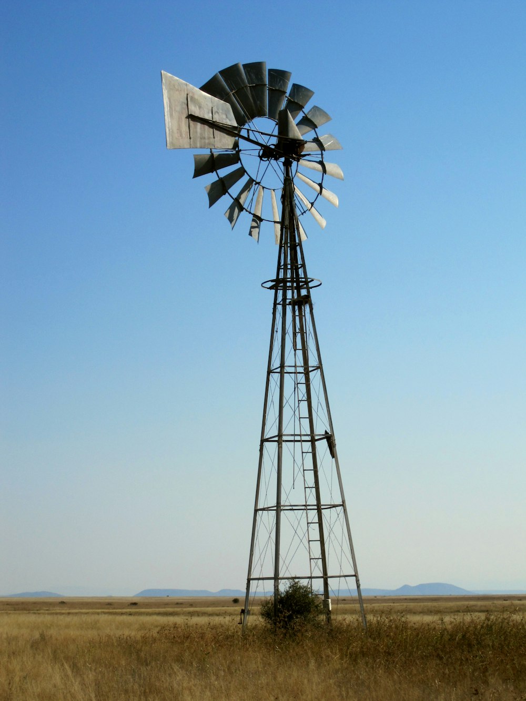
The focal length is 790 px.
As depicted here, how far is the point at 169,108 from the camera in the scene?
65.5ft

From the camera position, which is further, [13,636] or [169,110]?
[13,636]

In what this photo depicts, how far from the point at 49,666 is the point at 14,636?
37.3 feet

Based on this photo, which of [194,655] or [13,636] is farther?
[13,636]

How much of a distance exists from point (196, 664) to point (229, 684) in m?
2.30

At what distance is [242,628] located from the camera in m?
21.0

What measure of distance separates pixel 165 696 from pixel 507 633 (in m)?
7.91

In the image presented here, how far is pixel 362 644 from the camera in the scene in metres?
16.8

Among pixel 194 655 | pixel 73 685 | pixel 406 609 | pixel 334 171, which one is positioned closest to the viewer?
pixel 73 685

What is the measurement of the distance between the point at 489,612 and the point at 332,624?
171 inches

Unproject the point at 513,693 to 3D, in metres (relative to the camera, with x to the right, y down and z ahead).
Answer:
(3.87, 5.29, 12.15)

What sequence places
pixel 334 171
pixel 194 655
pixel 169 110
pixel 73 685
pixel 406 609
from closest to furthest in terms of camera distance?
pixel 73 685, pixel 194 655, pixel 169 110, pixel 334 171, pixel 406 609

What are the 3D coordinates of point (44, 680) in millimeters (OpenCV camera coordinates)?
(-4120, 6218, 14836)

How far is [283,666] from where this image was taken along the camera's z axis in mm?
14891

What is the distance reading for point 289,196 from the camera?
2414 cm

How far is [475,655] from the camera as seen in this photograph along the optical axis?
1486 centimetres

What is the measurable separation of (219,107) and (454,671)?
15.1 m

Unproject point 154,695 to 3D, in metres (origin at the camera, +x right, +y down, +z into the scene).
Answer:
(-1.74, 5.57, 12.70)

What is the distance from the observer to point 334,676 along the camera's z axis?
1385 centimetres

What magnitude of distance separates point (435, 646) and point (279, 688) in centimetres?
472

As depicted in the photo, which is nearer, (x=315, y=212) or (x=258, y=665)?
(x=258, y=665)

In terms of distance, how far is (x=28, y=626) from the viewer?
117 ft

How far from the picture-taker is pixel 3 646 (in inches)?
872
